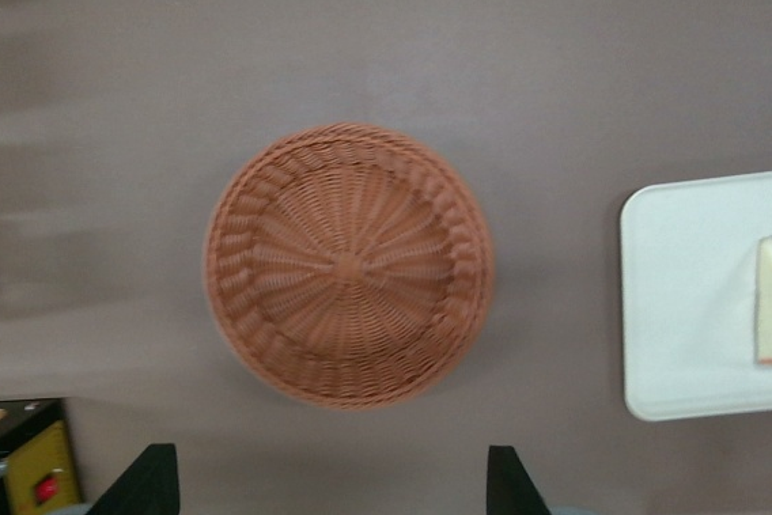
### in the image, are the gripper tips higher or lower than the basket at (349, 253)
Lower.

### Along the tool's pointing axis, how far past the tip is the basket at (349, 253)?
Around 41.7 cm.

